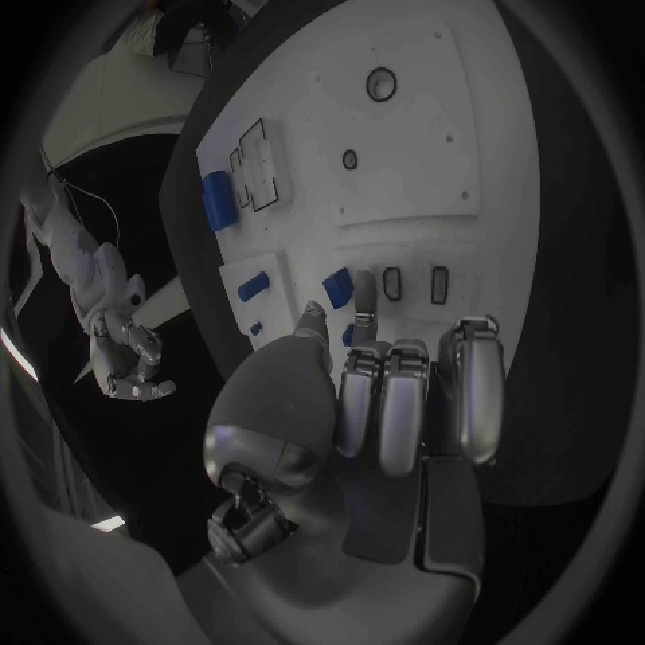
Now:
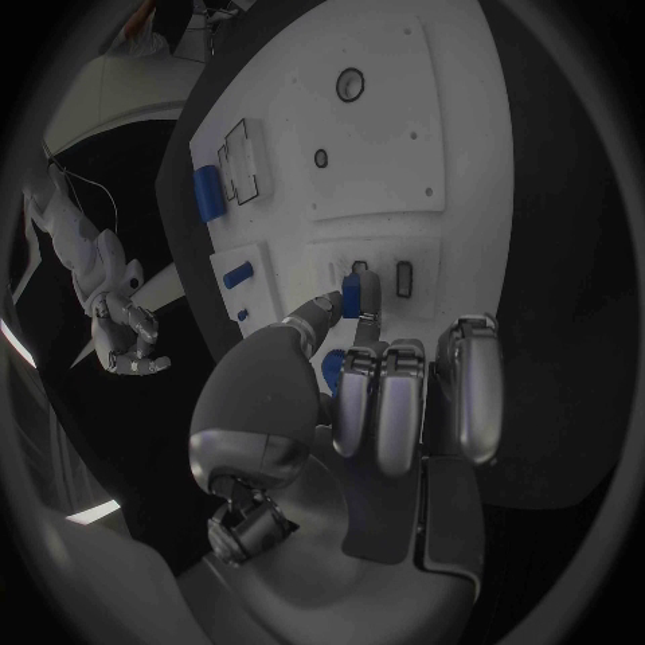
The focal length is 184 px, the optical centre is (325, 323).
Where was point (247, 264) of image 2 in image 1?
[263, 274]
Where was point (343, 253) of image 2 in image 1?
[373, 259]
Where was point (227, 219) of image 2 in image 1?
[239, 228]
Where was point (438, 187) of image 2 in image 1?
[474, 191]
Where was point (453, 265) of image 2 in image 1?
[486, 269]
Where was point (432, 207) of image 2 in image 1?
[467, 211]
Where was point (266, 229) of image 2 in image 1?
[284, 236]
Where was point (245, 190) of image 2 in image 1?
[260, 195]
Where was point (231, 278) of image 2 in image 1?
[246, 290]
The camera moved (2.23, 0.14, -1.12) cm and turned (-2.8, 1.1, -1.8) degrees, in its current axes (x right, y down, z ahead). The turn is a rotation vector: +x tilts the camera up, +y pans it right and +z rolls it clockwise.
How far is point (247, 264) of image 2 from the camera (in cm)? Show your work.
In image 1: (263, 274)
Lens distortion: too large to triangulate
Estimated depth ≈ 21.6 cm
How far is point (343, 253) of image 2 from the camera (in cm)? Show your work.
In image 1: (373, 259)
Lens distortion: too large to triangulate
Estimated depth ≈ 14.9 cm
